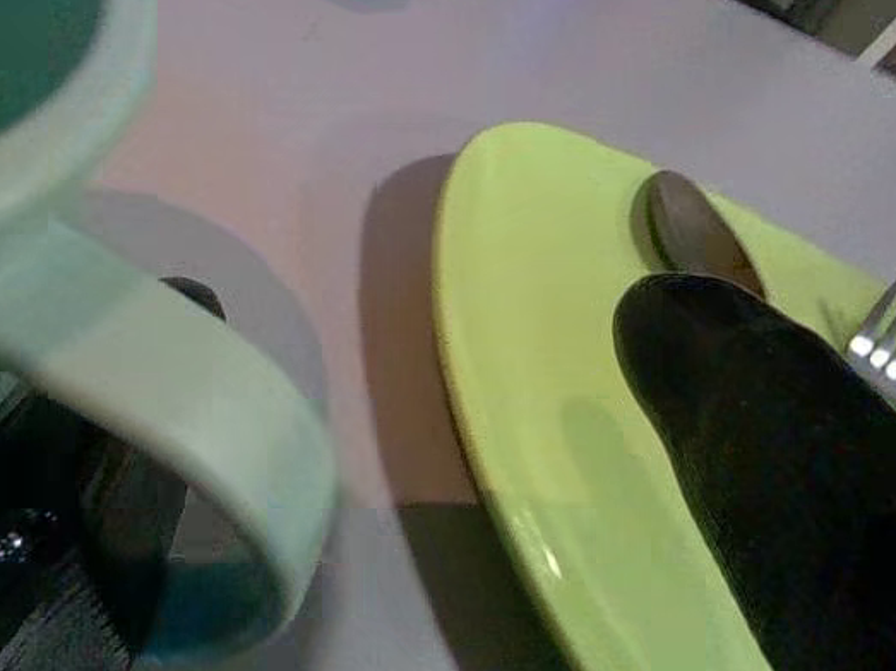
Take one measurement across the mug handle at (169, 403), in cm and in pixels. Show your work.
Physical size ≈ 4.1 cm
Opposite edges: (13, 259), (321, 542)
Size in the image = sqrt((321 - 13)^2 + (542 - 259)^2) = 418 px
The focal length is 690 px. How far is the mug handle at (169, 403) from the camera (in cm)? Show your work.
Distance = focal length * physical size / size in the image = 690 * 4.1 / 418 = 6.8 cm
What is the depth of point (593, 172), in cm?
22.3
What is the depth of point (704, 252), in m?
0.224
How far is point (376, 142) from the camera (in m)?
0.214
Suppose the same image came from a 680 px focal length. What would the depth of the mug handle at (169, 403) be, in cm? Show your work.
Distance = focal length * physical size / size in the image = 680 * 4.1 / 418 = 6.7 cm
